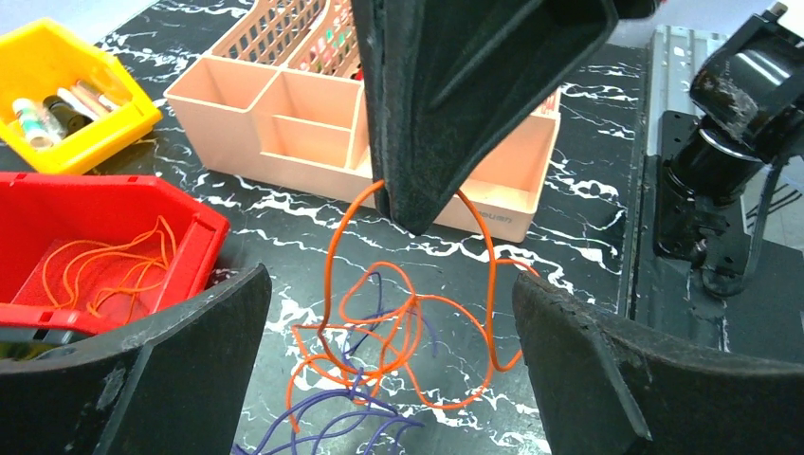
Question: left or right of the jaws: the red plastic bin at pixel [60, 209]
A. right
B. left
Answer: B. left

Question: In the left-right direction, how far is the beige organizer at pixel [272, 118] from the fingers?
A. 11 centimetres to the left
B. 11 centimetres to the right
Answer: A. 11 centimetres to the left

Question: What's the depth to the red plastic bin at pixel [60, 209]?
A. 135 centimetres
B. 33 centimetres
C. 66 centimetres
Answer: B. 33 centimetres

